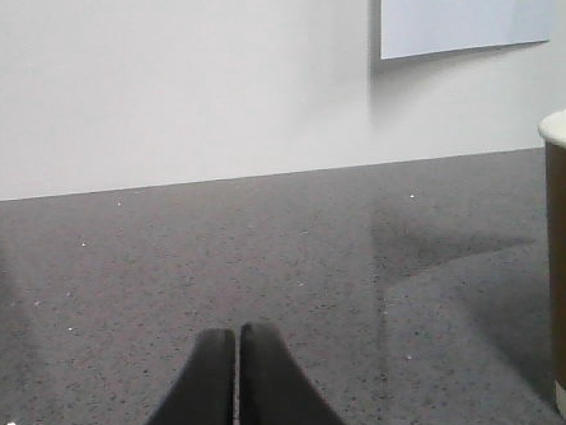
From the viewpoint of this photo, pixel (x=497, y=34) is 0.664 m away.
Between pixel (x=122, y=298) and pixel (x=370, y=402), the one that lies farther from the camera is pixel (x=122, y=298).
Going straight from pixel (x=98, y=397) to pixel (x=360, y=15) covers 0.477 m.
